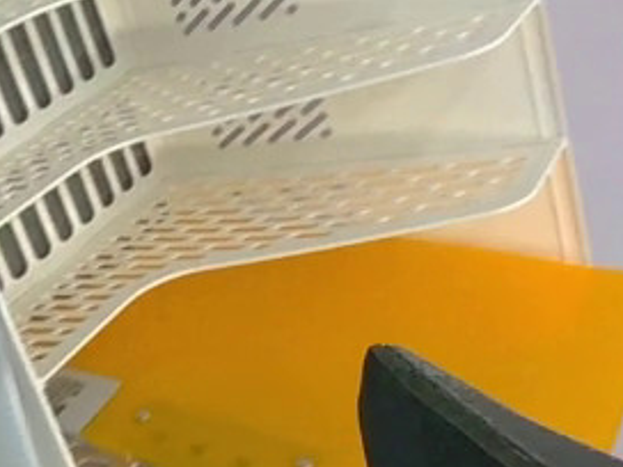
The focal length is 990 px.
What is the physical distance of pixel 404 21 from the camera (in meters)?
0.578

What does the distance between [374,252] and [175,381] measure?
0.155 meters

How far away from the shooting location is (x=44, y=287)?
1.909ft

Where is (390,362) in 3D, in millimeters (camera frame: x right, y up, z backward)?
(10, -18, -142)

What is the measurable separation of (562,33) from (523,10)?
139 mm

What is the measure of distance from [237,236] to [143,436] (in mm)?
149

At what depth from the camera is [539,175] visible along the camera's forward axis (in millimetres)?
539

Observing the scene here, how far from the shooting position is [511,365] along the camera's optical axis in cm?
51.0

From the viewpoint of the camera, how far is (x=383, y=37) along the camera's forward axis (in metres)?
0.569

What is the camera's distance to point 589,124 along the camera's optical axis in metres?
0.684

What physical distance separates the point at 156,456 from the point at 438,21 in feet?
0.902

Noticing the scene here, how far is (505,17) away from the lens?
1.735 feet

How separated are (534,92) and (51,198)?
0.283 meters

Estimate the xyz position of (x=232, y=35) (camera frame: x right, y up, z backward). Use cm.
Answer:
(-5.2, 12.4, -62.8)

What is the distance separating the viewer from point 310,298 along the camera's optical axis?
56.2cm

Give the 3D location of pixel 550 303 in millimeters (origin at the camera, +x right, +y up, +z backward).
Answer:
(120, -37, -556)

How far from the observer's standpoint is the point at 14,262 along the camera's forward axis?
569 millimetres

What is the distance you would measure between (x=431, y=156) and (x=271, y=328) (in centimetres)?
14.7
